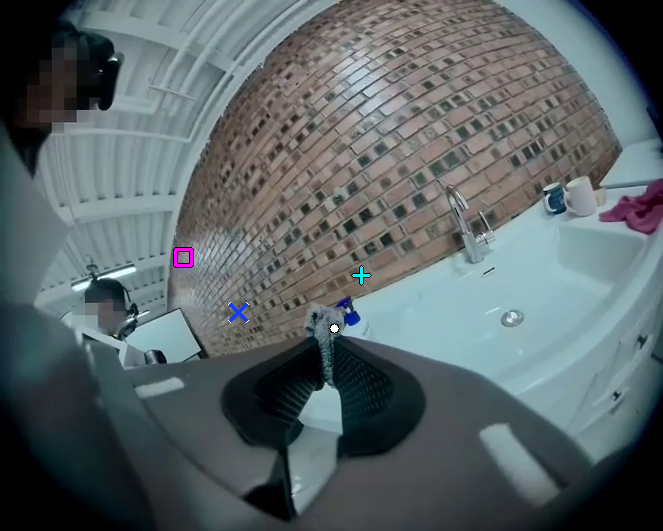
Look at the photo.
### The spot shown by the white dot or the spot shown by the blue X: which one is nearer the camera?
the spot shown by the white dot

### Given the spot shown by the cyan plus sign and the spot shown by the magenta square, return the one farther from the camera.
the spot shown by the magenta square

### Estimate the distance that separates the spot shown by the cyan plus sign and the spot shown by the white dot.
about 561 mm

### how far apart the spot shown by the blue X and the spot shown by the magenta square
about 1309 mm

